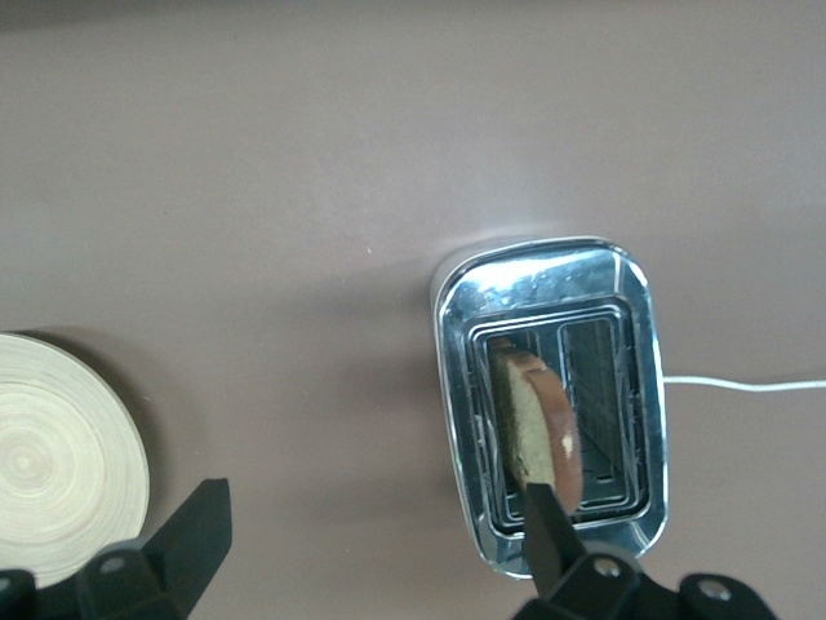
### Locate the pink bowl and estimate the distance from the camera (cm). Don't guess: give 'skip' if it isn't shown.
skip

